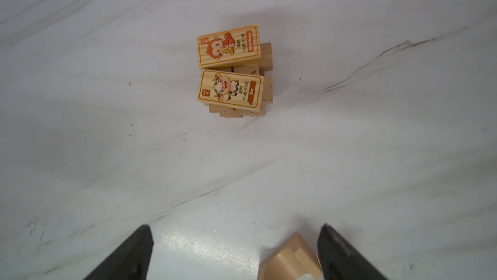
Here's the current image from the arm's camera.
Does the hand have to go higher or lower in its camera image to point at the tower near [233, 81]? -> It's up.
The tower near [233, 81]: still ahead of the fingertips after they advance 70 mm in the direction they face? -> yes
